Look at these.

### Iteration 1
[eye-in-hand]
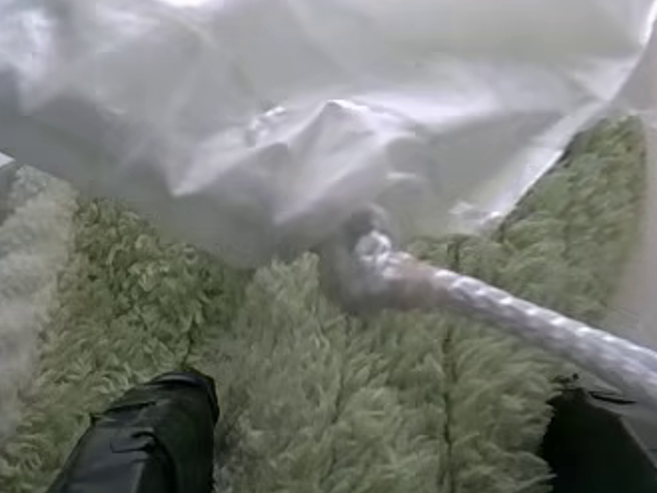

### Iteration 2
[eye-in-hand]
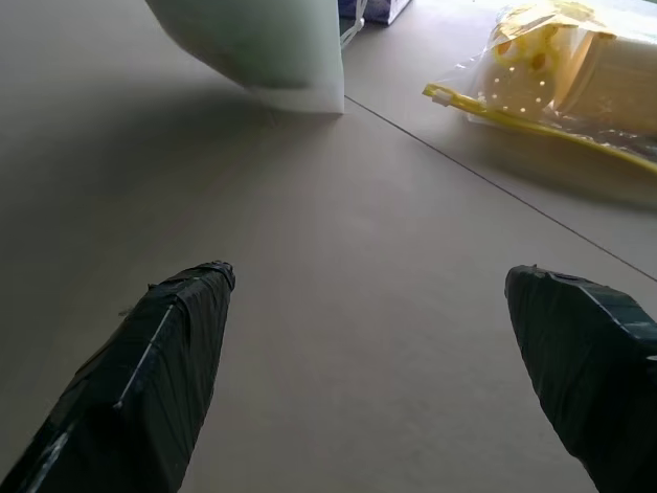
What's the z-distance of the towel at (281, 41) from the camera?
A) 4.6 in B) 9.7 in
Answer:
B)
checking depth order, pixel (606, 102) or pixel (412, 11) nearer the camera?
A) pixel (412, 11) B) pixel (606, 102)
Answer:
B)
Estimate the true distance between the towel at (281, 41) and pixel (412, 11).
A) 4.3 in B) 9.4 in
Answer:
B)
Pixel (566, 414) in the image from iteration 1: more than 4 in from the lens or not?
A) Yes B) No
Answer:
B)
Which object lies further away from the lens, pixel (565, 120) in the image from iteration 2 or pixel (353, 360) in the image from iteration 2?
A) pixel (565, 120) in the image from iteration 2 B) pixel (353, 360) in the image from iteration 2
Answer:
A)
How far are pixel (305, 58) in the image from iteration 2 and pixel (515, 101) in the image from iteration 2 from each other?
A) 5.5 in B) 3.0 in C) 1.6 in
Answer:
A)
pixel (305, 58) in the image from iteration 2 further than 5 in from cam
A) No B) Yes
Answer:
B)
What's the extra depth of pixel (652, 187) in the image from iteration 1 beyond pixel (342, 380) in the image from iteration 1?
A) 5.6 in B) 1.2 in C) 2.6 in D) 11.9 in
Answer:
B)
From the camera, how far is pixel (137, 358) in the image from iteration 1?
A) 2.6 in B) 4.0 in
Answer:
B)
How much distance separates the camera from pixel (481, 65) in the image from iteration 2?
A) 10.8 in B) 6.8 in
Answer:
A)
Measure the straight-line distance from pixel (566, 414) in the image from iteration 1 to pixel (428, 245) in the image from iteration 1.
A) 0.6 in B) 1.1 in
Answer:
B)
